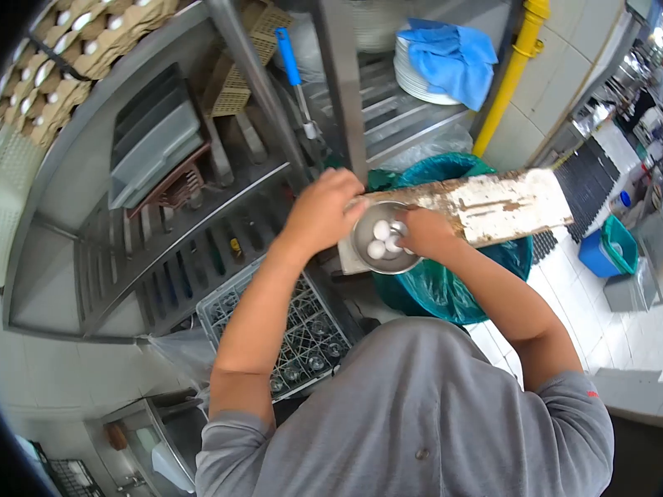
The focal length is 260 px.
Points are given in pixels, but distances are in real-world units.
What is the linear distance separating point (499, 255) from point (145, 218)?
42.99 inches

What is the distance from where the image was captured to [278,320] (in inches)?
14.59

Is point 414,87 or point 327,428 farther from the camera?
point 414,87

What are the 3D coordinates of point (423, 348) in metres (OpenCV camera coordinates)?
(0.131, 0.146, 0.334)

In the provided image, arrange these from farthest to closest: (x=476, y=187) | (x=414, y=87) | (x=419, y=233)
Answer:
(x=476, y=187) → (x=414, y=87) → (x=419, y=233)

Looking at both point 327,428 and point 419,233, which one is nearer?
point 327,428

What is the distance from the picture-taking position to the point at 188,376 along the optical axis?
1093mm

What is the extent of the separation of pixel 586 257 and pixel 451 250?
187.2 centimetres

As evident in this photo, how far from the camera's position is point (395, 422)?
0.20 m

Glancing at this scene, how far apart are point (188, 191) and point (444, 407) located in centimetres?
74.7

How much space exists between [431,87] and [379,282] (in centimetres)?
57.3

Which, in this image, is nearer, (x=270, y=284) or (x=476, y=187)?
(x=270, y=284)

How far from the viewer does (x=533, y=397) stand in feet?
0.58

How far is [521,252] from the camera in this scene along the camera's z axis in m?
0.58

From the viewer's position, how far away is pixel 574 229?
1296 mm

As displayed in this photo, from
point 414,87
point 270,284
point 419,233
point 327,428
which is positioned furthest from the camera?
point 414,87

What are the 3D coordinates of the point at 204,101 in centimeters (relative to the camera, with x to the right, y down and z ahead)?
(-39.5, -43.8, 60.5)

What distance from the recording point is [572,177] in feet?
4.49

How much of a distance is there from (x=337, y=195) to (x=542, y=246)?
1.76 meters

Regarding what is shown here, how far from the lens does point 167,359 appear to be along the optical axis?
103.3 cm

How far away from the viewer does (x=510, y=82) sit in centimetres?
43.8

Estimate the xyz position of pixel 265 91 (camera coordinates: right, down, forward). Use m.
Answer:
(-0.116, -0.262, 0.359)

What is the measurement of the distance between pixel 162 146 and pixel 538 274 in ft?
6.59
